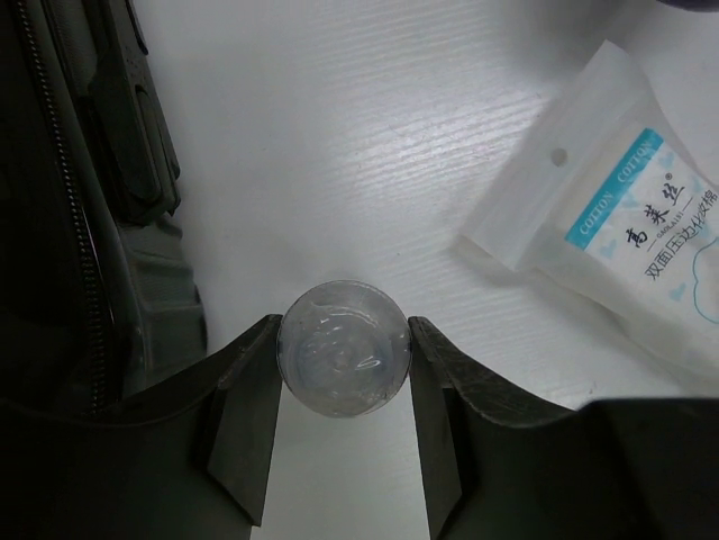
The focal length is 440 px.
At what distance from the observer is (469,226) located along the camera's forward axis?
8.61 inches

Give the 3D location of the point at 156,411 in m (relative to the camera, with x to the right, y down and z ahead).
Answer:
(-0.033, 0.022, 0.071)

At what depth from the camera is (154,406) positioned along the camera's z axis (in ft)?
0.241

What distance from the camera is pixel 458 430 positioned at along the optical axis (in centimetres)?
7.3

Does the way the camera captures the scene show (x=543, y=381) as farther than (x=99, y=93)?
Yes

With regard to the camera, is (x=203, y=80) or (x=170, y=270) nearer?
(x=170, y=270)

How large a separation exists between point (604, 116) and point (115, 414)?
0.221 metres

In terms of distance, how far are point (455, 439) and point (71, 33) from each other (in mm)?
156

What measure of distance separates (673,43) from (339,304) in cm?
23.9

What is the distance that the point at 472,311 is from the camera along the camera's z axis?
225 millimetres

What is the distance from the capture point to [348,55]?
0.230 m

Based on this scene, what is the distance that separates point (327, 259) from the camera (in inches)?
8.90

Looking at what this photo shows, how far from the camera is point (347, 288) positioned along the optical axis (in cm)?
13.5

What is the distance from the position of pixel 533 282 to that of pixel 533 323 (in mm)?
21

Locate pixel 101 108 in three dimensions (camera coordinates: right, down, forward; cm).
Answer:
(-8.4, -5.4, 14.1)

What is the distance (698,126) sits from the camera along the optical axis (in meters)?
0.229

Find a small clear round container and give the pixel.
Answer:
(343, 354)
